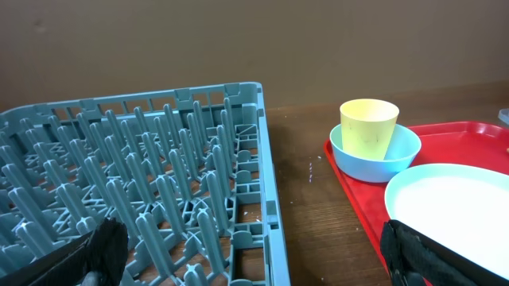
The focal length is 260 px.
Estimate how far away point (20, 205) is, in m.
0.270
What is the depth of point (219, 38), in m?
0.540
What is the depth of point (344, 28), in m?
0.543
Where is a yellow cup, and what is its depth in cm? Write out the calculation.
Location: (371, 126)
Endpoints: (341, 121), (391, 133)
Size in pixels = sqrt((391 - 341)**2 + (133 - 121)**2) = 51 px
Real size ~ 6.6 cm
Distance from the camera = focal length * real size / size in pixels = 260 * 6.6 / 51 = 33.6 cm
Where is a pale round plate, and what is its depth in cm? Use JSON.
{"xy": [448, 198], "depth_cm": 31.4}
